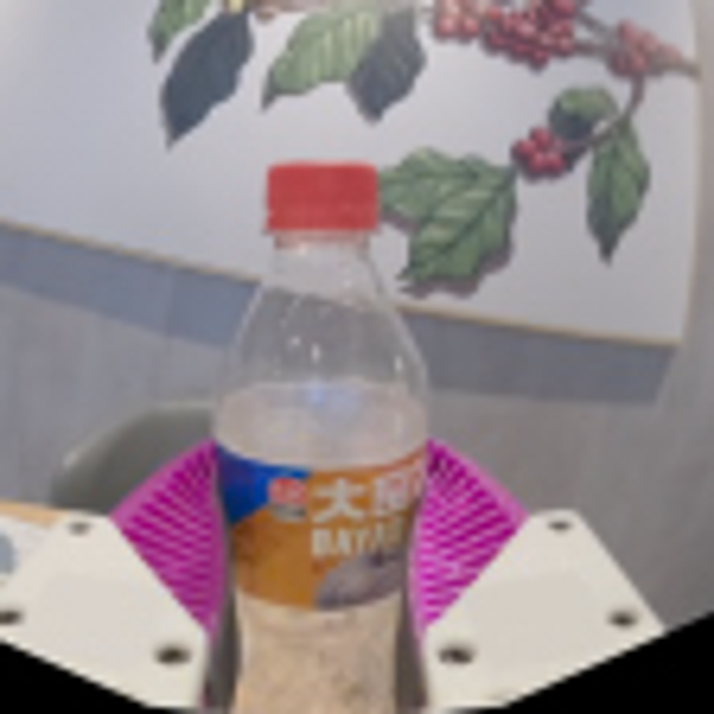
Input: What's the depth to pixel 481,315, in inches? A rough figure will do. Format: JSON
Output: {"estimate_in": 48}
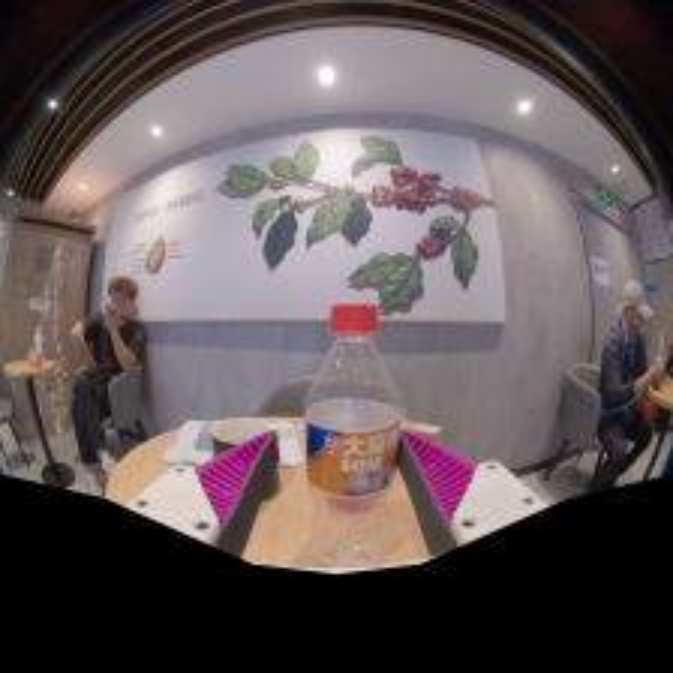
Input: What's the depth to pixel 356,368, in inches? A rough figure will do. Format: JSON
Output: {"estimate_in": 6}
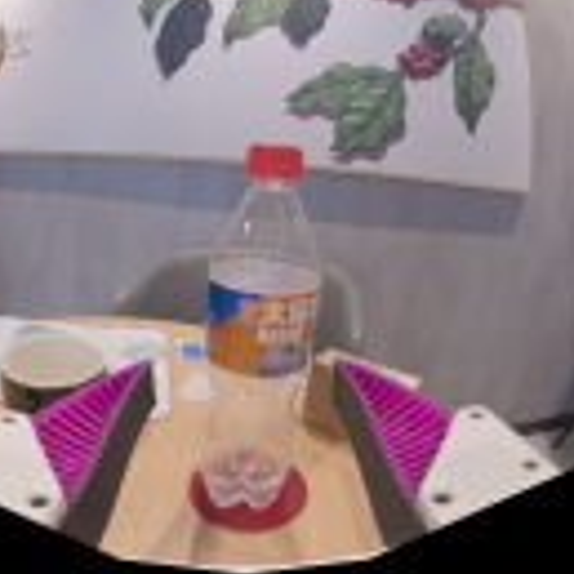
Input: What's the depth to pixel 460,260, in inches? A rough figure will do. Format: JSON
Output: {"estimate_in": 50}
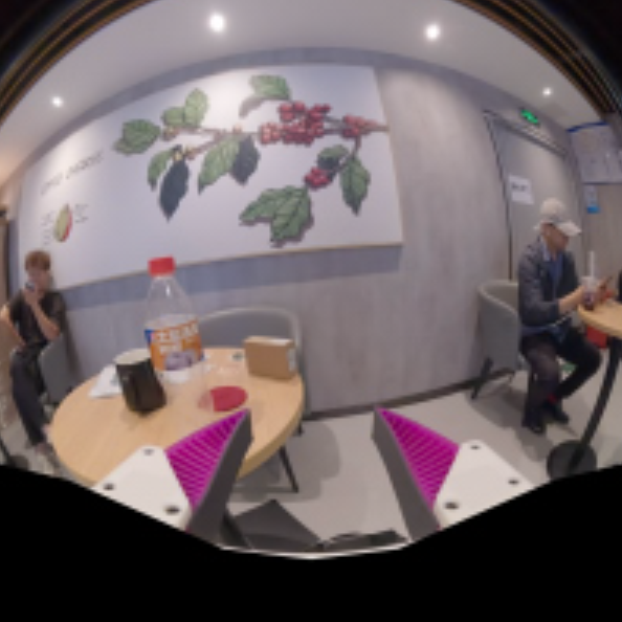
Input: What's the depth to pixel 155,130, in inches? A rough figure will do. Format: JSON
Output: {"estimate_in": 46}
